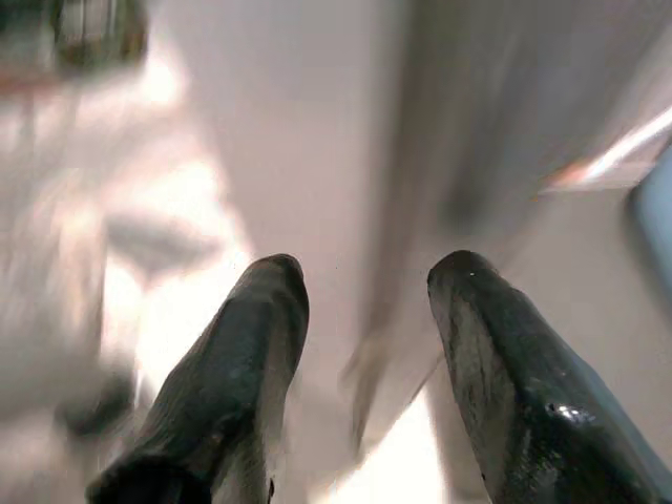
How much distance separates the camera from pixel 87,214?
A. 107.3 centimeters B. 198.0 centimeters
A
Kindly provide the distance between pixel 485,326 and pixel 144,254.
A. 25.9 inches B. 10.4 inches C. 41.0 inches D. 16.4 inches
C
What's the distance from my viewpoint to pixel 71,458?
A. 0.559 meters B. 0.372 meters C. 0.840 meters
C
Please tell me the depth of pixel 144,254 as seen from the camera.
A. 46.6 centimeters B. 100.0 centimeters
B
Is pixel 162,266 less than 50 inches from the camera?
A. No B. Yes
B
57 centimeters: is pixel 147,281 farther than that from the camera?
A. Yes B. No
A
